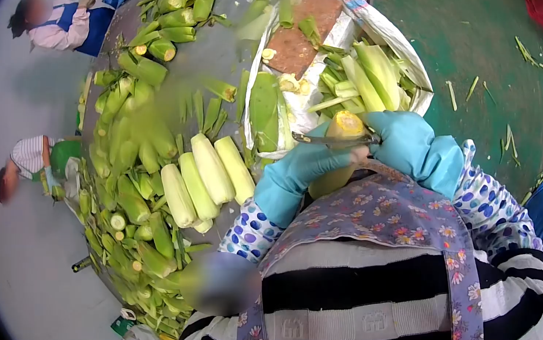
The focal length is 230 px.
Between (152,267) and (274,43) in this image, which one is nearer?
(274,43)

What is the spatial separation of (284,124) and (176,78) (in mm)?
437

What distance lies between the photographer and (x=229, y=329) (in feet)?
0.579

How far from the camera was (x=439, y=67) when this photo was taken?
3.373 feet

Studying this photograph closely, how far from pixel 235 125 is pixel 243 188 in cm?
17.8

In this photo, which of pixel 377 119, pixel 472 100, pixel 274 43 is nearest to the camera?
pixel 377 119

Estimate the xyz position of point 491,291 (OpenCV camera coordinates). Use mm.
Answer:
(181, 112, 100)

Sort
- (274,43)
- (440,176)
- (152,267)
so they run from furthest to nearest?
(152,267) > (274,43) > (440,176)

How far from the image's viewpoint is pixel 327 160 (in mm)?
325

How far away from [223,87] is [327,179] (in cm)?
39.8

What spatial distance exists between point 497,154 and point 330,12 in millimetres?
1551

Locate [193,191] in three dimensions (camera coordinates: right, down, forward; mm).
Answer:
(-209, 58, 577)

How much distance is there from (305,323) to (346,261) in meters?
0.063

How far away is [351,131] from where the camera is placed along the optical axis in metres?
0.305

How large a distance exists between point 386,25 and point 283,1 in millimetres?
266

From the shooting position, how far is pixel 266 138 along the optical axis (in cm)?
52.4

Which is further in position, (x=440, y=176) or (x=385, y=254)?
(x=440, y=176)

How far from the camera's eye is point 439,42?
0.985 m

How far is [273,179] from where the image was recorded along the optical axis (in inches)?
14.15

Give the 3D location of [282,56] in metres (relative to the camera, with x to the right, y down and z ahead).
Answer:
(0.019, -0.265, 0.484)

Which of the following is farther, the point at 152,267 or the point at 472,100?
the point at 472,100

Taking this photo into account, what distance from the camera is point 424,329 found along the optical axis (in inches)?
4.36

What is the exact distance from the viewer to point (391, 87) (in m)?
0.480
